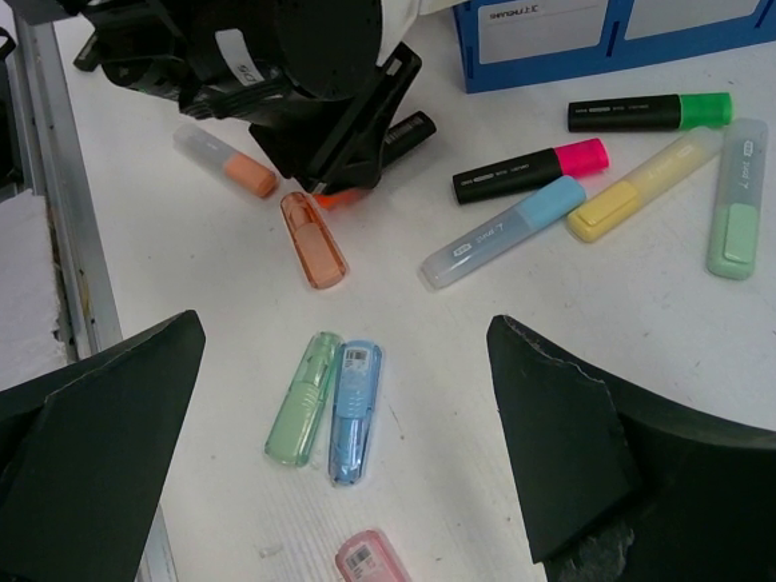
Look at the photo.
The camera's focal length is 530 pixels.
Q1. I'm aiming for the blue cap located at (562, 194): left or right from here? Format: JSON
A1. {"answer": "right"}

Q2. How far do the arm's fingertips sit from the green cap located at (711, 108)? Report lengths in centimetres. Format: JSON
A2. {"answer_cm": 34.1}

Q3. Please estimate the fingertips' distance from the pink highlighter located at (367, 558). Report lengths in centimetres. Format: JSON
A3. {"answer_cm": 18.6}

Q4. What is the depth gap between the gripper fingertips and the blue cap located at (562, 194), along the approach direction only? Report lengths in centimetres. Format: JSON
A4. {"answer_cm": 17.7}

